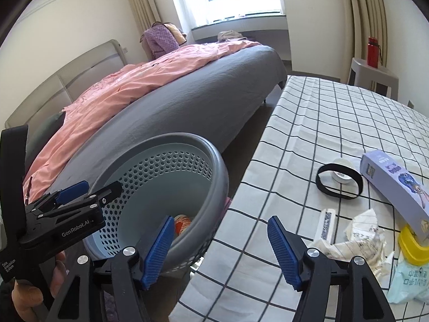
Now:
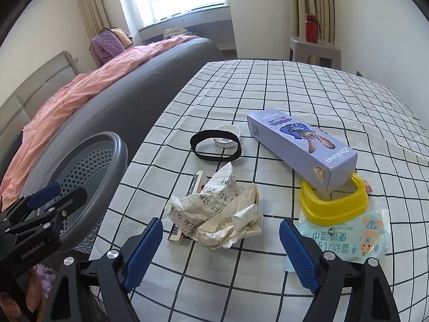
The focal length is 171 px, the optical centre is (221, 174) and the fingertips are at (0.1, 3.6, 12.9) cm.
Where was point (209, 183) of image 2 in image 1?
[354, 227]
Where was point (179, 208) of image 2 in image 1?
[336, 255]
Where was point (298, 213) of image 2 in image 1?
[398, 254]
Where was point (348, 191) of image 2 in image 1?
out of view
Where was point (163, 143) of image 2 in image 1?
[280, 166]
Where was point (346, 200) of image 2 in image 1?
out of view
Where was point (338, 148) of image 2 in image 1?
out of view
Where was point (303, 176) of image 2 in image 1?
[409, 223]
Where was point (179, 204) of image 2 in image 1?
[335, 250]
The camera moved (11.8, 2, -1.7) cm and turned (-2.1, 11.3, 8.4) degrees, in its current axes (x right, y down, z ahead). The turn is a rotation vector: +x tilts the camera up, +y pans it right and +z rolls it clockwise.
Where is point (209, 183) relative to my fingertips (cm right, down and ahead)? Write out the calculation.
In image 1: (354, 227)
Lens distortion: too large to triangulate
Depth by eye ≈ 15.8 cm
Right of the camera = (x − centre x) × depth / focal length = (209 − 221) × 15.8 / 171 = -1.1 cm
Down from the camera = (y − centre y) × depth / focal length = (183 − 174) × 15.8 / 171 = 0.8 cm
From the fingertips = (right, down, depth) − fingertips = (-1.1, 0.8, 15.8) − (0.1, 3.6, 12.9) = (-1.2, -2.8, 2.9) cm
Would closing now pinch that exact spot? no
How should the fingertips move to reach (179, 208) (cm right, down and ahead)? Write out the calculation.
In image 1: (336, 255)
Lens distortion: too large to triangulate
Depth by eye ≈ 14.2 cm
Right of the camera = (x − centre x) × depth / focal length = (179 − 221) × 14.2 / 171 = -3.5 cm
Down from the camera = (y − centre y) × depth / focal length = (208 − 174) × 14.2 / 171 = 2.8 cm
From the fingertips = (right, down, depth) − fingertips = (-3.5, 2.8, 14.2) − (0.1, 3.6, 12.9) = (-3.6, -0.8, 1.3) cm
Would closing now pinch that exact spot? maybe
